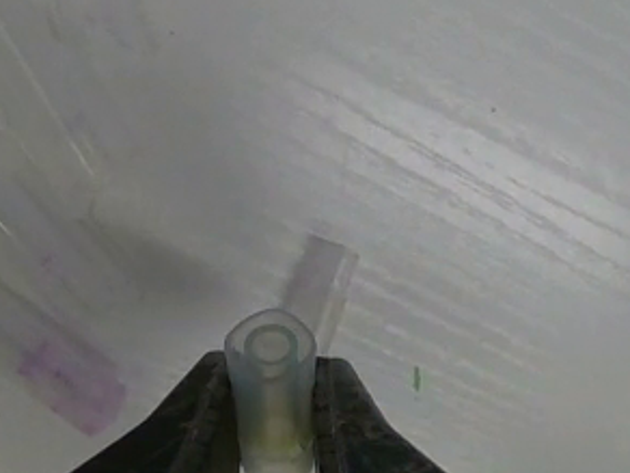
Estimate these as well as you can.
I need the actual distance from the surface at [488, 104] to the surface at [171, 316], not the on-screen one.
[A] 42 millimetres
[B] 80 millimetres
B
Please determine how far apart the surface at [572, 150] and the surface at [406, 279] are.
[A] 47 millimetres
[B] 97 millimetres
A
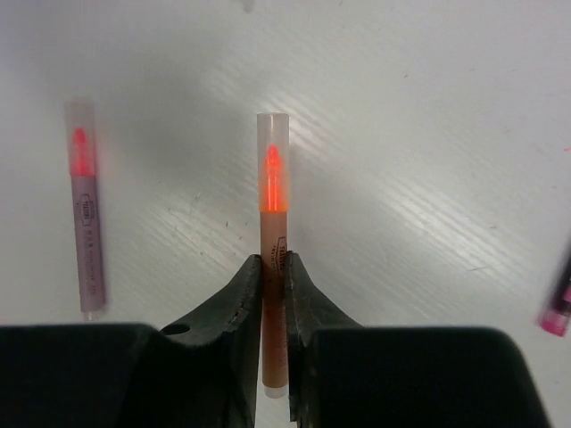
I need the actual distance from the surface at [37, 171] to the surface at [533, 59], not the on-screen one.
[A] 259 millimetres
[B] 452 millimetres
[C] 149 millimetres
A
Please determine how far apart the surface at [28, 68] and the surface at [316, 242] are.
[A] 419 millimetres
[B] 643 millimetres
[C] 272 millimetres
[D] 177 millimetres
D
